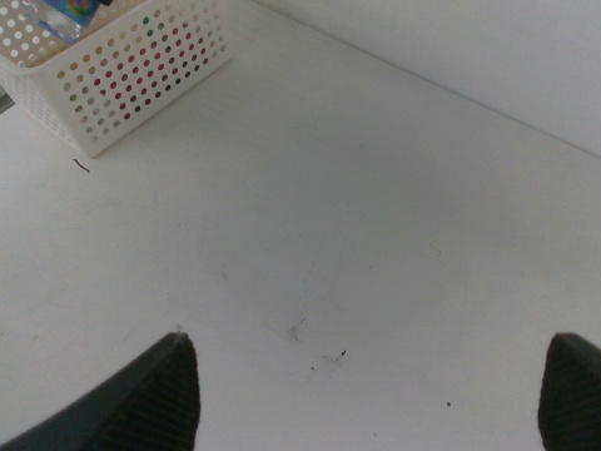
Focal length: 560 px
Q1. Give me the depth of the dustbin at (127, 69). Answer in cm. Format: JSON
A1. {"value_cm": 62.1}

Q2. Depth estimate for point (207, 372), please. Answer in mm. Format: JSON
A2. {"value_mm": 507}

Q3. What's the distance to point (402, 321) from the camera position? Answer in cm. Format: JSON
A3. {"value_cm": 52.2}

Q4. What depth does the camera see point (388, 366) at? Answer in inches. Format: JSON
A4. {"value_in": 19.6}

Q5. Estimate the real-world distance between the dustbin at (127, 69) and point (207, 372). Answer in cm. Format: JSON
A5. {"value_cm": 33.5}

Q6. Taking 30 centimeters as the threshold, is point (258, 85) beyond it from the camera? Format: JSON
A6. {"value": true}

